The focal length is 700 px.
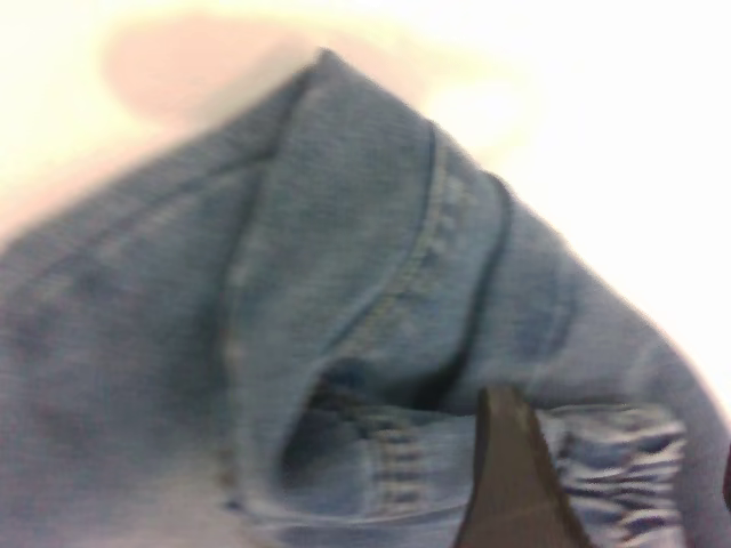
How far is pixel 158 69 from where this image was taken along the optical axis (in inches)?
7.75

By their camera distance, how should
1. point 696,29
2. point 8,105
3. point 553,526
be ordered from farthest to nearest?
point 696,29 > point 8,105 > point 553,526

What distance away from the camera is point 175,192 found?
0.20 m

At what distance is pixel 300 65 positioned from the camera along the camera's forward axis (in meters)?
0.21

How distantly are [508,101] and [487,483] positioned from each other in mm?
163

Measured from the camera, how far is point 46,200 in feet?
0.64

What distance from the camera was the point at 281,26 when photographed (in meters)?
0.20

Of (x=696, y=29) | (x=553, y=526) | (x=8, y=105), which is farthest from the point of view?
(x=696, y=29)

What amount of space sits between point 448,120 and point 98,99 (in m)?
0.10

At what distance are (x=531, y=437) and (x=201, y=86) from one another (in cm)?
14.3

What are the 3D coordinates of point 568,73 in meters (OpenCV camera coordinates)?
(0.065, -0.069, 0.233)

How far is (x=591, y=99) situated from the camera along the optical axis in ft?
0.78

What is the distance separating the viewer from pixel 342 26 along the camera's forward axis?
0.21m

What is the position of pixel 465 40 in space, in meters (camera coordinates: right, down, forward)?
(0.029, -0.076, 0.220)

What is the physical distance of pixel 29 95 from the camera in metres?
0.19

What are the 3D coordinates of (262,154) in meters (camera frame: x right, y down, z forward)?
(-0.032, -0.037, 0.202)

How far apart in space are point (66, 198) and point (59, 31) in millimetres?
45

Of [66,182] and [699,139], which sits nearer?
[66,182]

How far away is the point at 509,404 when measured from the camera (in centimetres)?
11.7

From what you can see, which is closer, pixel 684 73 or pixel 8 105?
pixel 8 105

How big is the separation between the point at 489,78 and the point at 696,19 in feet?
0.27
